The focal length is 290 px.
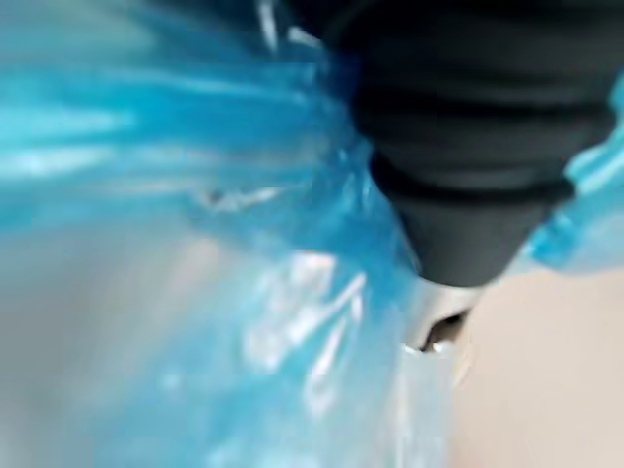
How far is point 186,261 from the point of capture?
5.94 inches

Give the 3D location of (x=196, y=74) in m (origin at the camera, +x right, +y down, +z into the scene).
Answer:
(-0.056, -0.074, 0.131)

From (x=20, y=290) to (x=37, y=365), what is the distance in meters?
0.034

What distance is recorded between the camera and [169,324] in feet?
0.502

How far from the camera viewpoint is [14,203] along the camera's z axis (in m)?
0.117

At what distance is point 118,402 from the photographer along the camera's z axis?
0.475 feet

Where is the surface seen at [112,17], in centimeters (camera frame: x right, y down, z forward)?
(-8.7, -9.2, 12.0)

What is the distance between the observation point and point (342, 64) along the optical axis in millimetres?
138

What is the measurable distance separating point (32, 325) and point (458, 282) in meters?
0.201

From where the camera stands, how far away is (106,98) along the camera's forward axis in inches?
4.87

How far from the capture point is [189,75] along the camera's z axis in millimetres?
131

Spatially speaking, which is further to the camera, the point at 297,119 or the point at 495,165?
the point at 297,119

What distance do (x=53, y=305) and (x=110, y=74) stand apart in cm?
10.1

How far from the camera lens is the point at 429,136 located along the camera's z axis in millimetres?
107

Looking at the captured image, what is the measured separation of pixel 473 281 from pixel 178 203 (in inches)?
6.24

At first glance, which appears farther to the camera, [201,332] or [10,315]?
[201,332]

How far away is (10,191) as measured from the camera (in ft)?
0.381

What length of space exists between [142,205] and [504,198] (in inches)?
6.33

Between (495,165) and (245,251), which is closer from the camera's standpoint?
(495,165)

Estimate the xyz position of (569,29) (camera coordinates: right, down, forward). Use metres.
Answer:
(0.094, -0.080, 0.110)
